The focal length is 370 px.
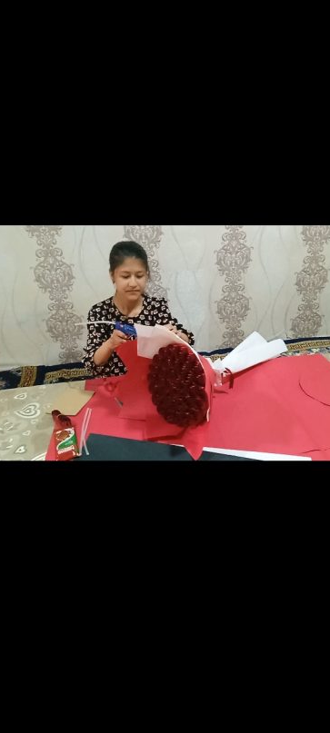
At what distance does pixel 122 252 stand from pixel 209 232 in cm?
58

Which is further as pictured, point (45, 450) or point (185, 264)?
point (185, 264)

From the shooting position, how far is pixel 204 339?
1905mm

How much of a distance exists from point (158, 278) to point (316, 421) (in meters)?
0.97

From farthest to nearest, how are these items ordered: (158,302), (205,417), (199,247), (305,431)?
(199,247) > (158,302) > (305,431) > (205,417)

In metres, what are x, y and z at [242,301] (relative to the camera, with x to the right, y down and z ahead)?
(0.39, -0.33, 1.88)

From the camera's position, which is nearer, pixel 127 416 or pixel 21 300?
pixel 127 416

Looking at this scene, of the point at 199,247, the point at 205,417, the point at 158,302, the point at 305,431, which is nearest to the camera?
the point at 205,417

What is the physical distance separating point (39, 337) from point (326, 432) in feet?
4.31

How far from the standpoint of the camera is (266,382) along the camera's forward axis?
1.27m

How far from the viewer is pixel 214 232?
1661 millimetres

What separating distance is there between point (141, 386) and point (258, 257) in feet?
3.61

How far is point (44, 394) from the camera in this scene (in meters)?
1.46

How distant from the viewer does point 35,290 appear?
167cm

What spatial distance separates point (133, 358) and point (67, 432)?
13.7 inches

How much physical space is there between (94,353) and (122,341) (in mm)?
251

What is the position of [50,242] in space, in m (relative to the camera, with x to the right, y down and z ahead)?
(-0.49, -0.53, 1.58)

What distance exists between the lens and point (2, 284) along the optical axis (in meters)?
1.64

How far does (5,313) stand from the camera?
1703 millimetres

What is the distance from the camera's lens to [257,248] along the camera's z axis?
1.75m

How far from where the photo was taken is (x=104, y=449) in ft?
3.28

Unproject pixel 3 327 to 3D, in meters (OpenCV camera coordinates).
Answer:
(-0.74, -0.18, 1.72)
